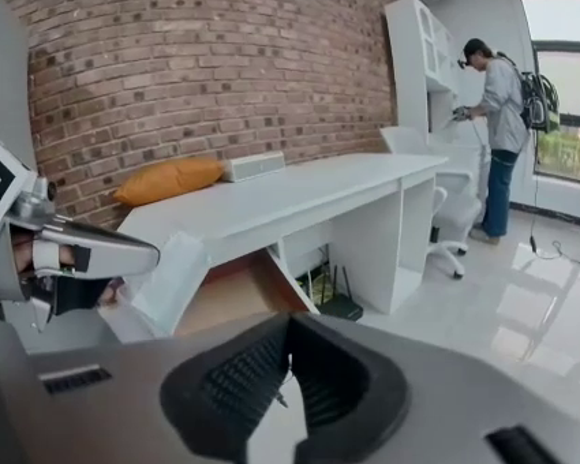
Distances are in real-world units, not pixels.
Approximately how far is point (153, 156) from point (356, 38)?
1.44 meters

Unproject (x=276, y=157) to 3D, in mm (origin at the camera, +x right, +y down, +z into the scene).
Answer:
(-58, -309, 816)

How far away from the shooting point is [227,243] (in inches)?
15.65

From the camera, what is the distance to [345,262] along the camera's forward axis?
1.08m

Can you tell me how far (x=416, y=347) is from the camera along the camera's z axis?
68 mm

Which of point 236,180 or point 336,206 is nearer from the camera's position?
point 336,206

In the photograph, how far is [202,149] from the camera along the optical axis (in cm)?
78.5

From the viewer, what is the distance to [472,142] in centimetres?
173.7

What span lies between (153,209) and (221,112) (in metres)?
0.51

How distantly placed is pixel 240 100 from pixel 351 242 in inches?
33.58

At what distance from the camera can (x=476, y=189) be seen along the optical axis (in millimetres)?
1144

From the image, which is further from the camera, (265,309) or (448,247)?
(448,247)

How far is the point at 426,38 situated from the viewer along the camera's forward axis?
941mm

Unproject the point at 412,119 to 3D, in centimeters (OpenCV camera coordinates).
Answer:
(91.6, -82.1, 124.5)

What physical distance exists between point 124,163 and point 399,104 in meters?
1.75

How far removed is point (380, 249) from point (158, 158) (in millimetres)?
1000

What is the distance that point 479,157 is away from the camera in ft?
3.54

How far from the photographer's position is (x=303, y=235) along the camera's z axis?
1.03 m

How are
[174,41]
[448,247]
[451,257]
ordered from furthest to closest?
[448,247] → [451,257] → [174,41]

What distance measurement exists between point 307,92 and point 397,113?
38.12 inches

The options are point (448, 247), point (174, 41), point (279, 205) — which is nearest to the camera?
point (279, 205)

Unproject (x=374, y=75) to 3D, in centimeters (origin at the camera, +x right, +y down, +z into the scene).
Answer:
(61.7, -112.5, 117.5)

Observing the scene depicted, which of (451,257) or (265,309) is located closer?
(265,309)
